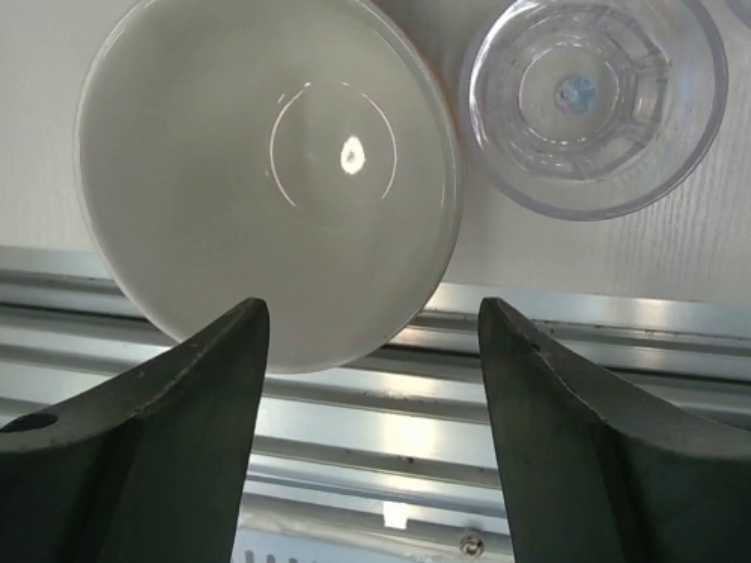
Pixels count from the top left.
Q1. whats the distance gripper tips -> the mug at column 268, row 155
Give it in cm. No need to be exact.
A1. about 11 centimeters

